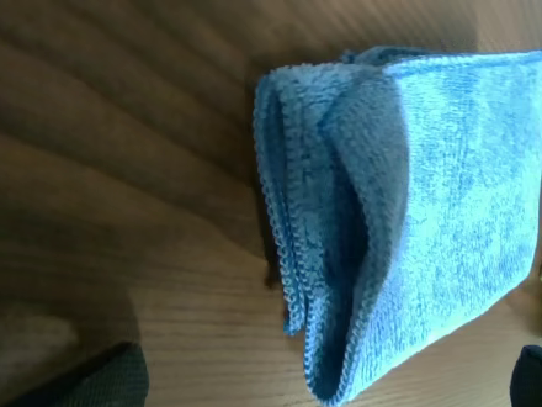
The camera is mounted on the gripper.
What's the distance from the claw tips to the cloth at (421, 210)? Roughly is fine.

7 centimetres.

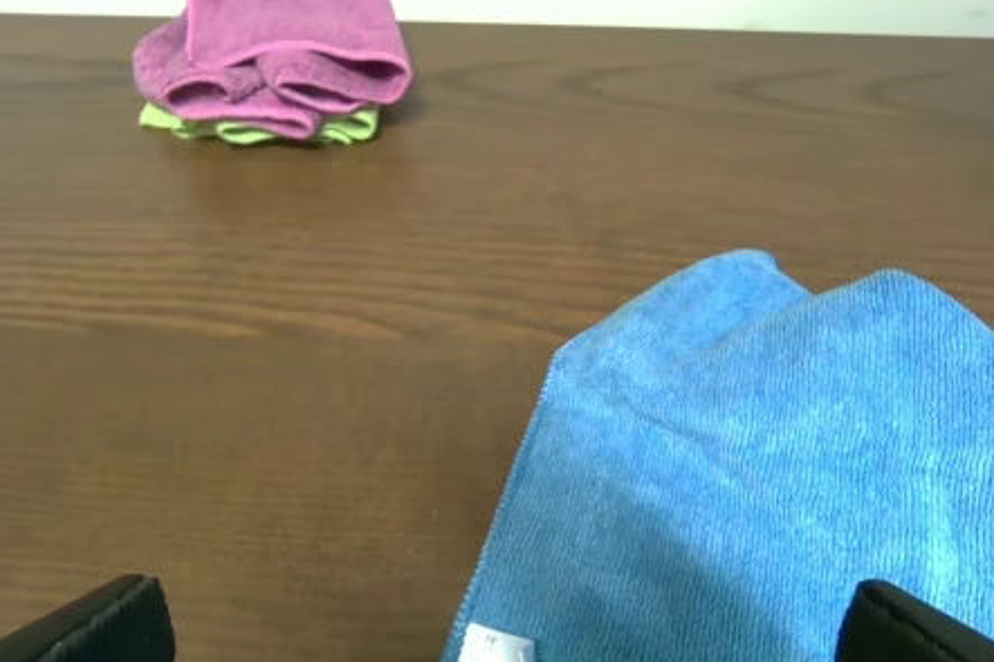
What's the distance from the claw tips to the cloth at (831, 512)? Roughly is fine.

19 centimetres.

